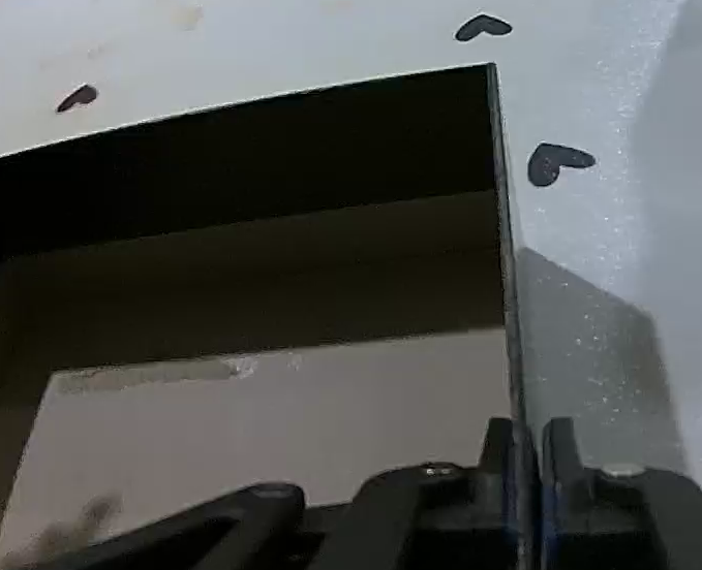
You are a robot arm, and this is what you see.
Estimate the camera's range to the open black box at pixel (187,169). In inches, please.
9.0 inches.
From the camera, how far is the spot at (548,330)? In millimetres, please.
214 millimetres.
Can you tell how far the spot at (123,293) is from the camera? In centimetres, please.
26.8 centimetres.
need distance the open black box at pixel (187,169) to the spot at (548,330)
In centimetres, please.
11.7 centimetres.
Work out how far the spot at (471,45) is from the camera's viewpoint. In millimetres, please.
335 millimetres.
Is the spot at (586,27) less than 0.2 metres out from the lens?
No.
